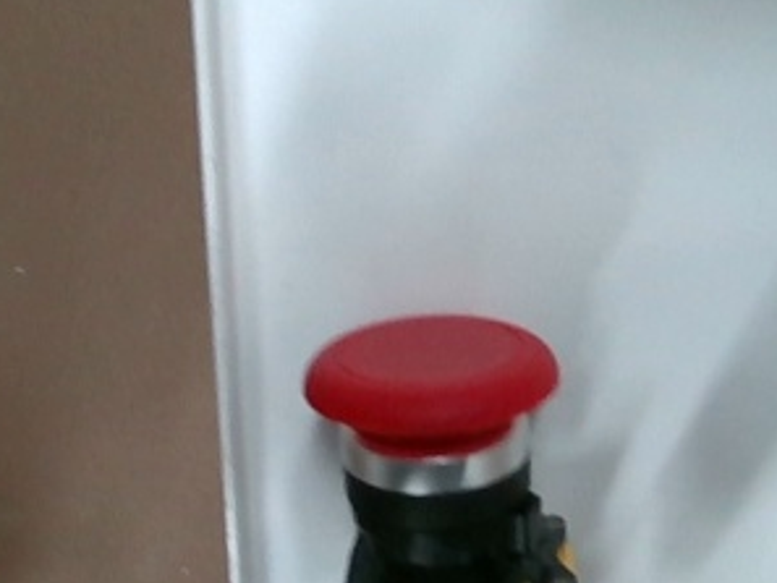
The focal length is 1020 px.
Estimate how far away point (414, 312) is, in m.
0.234
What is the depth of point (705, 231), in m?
0.230
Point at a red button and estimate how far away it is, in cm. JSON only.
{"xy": [425, 385], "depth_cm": 18.6}
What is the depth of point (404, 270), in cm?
23.4
